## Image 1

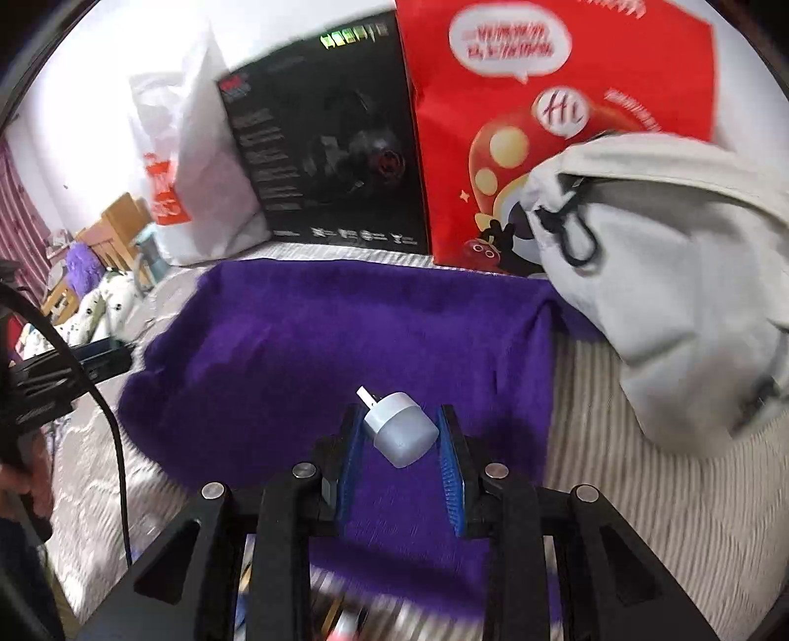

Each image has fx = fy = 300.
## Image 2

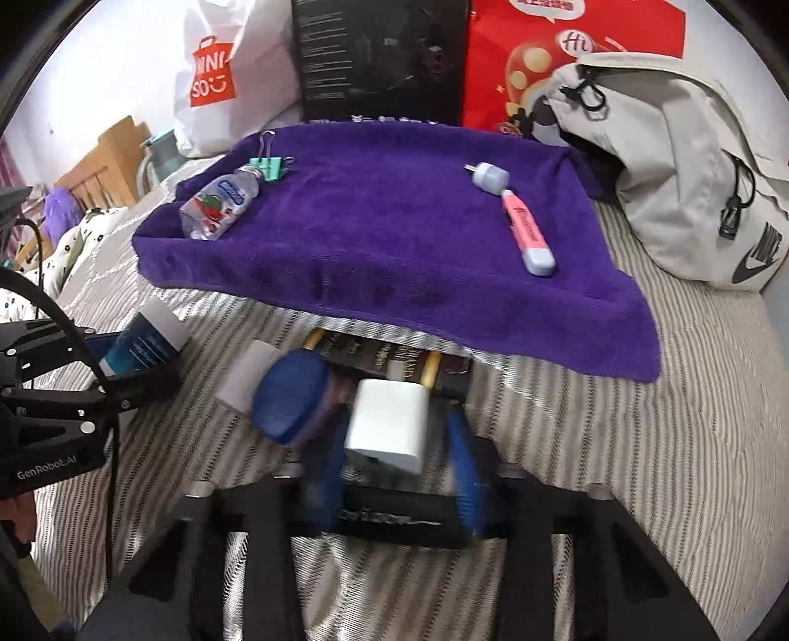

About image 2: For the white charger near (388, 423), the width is 0.026 m.
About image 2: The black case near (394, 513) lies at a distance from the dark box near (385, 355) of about 0.066 m.
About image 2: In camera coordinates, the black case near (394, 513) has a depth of 0.093 m.
